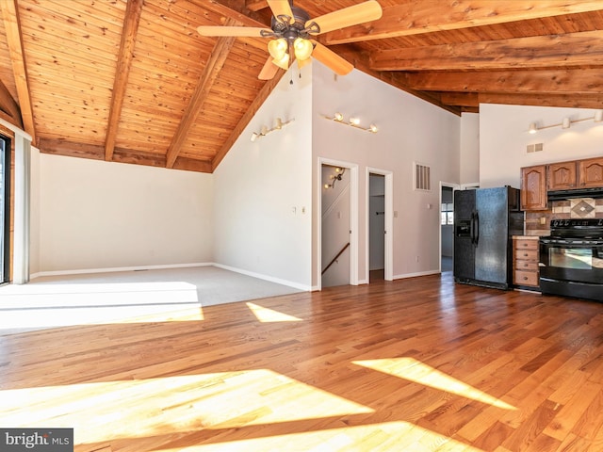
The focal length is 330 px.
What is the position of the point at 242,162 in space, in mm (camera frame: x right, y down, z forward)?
(-1312, -1417, 7250)

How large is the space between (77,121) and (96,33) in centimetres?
228

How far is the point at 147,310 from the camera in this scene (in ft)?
13.0

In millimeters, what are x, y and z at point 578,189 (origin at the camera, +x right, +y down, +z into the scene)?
(4128, -540, 4840)

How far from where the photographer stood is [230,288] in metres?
5.29

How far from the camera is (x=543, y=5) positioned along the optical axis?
3076mm

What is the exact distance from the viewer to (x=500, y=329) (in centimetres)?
325

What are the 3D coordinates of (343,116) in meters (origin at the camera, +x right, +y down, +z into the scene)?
(0.72, -1.88, 5.56)

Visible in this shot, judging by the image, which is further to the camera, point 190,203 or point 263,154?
point 190,203

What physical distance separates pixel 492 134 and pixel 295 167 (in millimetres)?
3843

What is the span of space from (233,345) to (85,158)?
651 cm

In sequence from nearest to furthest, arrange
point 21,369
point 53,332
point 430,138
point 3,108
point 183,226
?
point 21,369 → point 53,332 → point 3,108 → point 430,138 → point 183,226

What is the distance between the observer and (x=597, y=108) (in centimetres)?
495

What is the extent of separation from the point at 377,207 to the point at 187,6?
5.57 meters

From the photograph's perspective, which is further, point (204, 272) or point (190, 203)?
point (190, 203)

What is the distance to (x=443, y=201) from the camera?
10461 millimetres

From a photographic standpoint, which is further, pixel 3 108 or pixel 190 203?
pixel 190 203

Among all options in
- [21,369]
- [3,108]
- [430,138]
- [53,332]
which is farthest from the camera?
[430,138]

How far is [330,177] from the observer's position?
658 centimetres

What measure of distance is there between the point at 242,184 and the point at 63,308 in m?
4.08

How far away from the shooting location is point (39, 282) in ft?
18.9

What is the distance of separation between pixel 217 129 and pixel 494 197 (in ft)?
19.0

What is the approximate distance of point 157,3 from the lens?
454 centimetres
